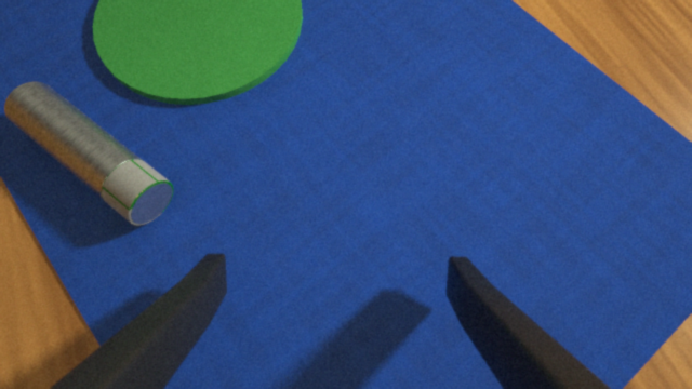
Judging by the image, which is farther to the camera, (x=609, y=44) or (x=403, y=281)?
(x=609, y=44)

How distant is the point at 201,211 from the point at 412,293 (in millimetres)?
78

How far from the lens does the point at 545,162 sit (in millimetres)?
171

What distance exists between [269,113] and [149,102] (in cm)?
4.8

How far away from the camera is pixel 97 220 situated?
6.40 inches

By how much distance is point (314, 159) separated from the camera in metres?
0.172

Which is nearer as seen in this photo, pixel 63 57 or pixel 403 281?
pixel 403 281

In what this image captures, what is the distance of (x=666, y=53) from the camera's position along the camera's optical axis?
19.2cm

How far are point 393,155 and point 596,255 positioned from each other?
0.255 ft

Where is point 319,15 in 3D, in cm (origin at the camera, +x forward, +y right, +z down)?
(19.9, -1.1, -7.7)

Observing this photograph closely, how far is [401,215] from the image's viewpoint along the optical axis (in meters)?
0.163

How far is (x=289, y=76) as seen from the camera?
0.186m

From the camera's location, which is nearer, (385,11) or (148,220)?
(148,220)

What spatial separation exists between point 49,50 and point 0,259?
0.089 meters

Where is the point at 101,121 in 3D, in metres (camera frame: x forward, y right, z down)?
(0.178, -0.094, -0.028)

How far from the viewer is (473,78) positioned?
0.186 m

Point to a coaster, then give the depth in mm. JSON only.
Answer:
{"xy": [195, 45], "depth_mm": 187}

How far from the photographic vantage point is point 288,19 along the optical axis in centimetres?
19.3

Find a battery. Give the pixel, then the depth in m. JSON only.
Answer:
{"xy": [89, 152], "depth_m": 0.152}
